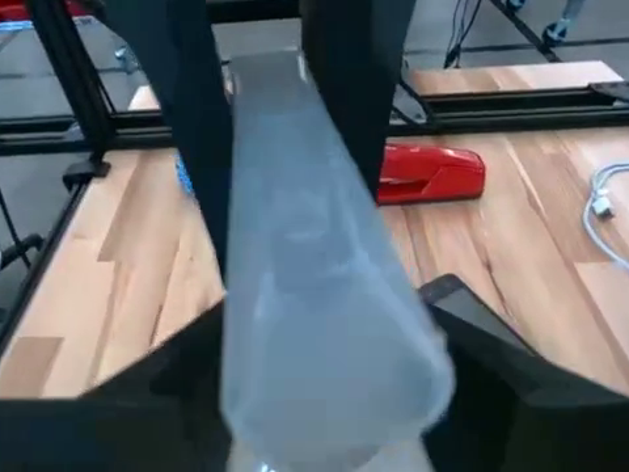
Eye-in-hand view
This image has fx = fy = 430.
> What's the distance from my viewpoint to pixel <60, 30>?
18.8 in.
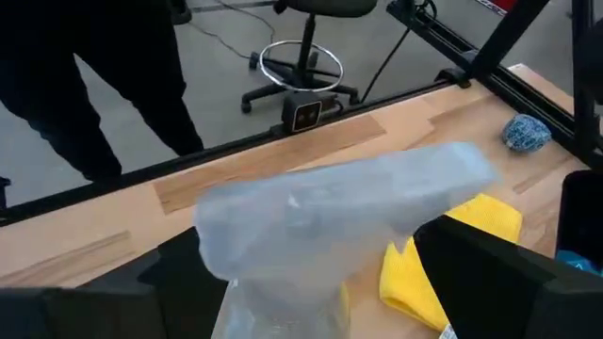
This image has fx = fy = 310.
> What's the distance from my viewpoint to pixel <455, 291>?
3.2 in.
